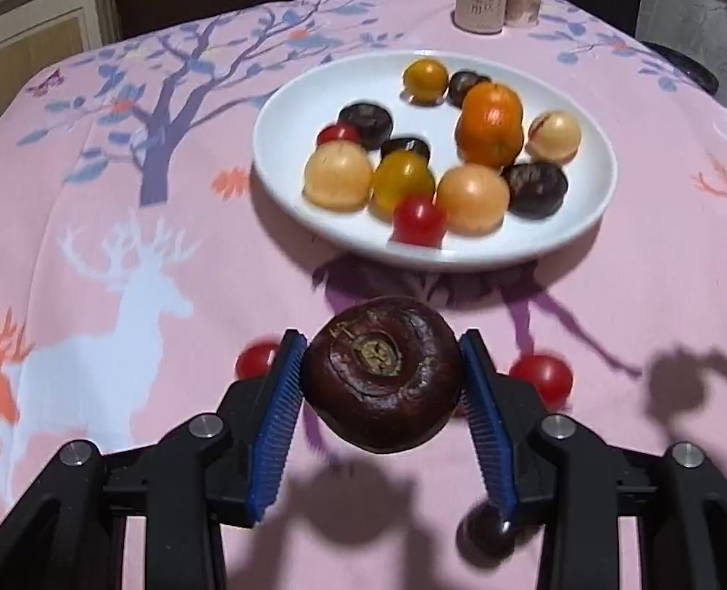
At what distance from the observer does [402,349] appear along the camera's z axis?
0.367 feet

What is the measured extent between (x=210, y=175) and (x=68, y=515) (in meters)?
0.288

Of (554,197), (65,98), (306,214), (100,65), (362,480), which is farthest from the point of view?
(100,65)

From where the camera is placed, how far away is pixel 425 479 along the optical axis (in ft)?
0.613

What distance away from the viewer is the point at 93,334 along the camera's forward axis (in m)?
0.225

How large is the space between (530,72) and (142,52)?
1.582ft

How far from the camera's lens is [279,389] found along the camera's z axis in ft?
0.331

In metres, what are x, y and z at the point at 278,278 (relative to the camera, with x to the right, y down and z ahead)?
(-0.049, -0.009, 0.254)

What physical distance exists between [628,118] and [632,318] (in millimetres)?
246

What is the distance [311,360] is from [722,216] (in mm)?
352

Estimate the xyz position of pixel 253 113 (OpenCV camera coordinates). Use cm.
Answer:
(-9.7, -15.5, 35.4)

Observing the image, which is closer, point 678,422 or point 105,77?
point 678,422

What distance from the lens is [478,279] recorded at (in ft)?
0.825

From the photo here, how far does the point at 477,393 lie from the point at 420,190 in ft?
0.567

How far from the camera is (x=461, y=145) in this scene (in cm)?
25.9

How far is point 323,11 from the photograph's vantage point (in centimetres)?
51.1

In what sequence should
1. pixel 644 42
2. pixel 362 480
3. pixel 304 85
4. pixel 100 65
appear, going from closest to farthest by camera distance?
pixel 362 480, pixel 304 85, pixel 100 65, pixel 644 42

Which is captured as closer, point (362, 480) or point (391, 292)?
point (362, 480)

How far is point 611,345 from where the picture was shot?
22.1cm

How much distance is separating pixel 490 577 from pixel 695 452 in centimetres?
13.0

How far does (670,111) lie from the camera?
36.0 centimetres

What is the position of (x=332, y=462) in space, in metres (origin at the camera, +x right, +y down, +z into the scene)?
(-0.014, 0.077, 0.192)

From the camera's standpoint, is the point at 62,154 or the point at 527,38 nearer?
the point at 62,154
